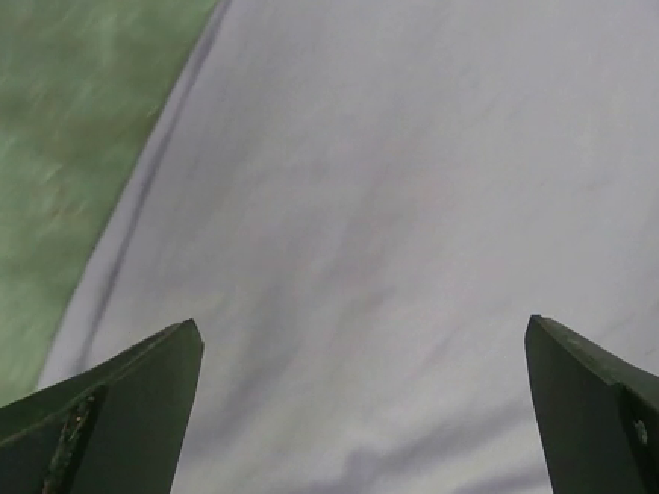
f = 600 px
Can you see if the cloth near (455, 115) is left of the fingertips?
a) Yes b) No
b
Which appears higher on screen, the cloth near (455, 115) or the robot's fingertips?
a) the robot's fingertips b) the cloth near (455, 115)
b
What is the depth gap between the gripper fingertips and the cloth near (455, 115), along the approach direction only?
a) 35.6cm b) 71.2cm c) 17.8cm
c
